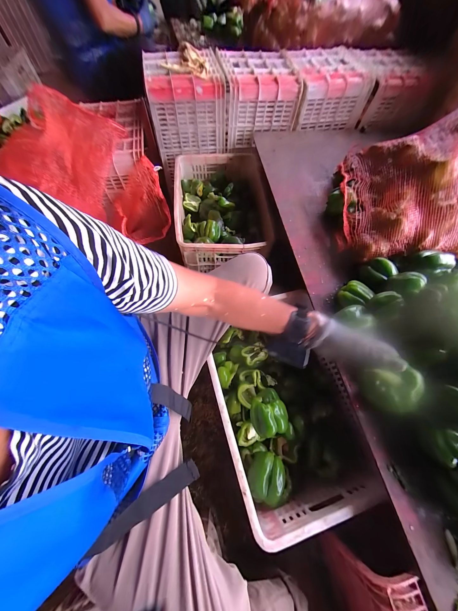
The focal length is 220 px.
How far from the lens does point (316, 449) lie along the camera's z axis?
53.6cm

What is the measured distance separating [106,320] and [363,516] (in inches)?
35.36

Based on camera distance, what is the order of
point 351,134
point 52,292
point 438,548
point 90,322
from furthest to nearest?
1. point 351,134
2. point 438,548
3. point 90,322
4. point 52,292

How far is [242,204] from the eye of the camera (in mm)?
860

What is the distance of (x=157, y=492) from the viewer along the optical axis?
352 mm

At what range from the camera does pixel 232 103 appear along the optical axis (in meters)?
0.914

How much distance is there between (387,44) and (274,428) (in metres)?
2.040

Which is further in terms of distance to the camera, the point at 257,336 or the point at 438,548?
the point at 257,336

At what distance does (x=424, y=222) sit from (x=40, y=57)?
2.464 metres

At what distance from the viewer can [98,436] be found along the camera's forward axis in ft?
0.577

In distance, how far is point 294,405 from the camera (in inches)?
23.57

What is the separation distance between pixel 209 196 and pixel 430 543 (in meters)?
1.194

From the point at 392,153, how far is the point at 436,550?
0.942 meters

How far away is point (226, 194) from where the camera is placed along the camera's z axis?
0.943m

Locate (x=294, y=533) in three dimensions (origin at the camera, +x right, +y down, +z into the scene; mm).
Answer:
(129, 448, 424)

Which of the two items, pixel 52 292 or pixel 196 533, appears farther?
pixel 196 533

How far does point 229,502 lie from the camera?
655mm

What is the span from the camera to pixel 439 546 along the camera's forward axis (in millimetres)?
378

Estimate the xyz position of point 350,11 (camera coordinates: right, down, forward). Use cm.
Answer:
(60.7, -146.4, 107.2)

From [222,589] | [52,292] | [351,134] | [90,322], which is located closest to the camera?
[52,292]

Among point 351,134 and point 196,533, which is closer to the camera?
point 196,533

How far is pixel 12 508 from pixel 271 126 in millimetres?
1278

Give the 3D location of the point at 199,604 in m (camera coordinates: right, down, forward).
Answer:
(-0.041, 0.405, 0.292)
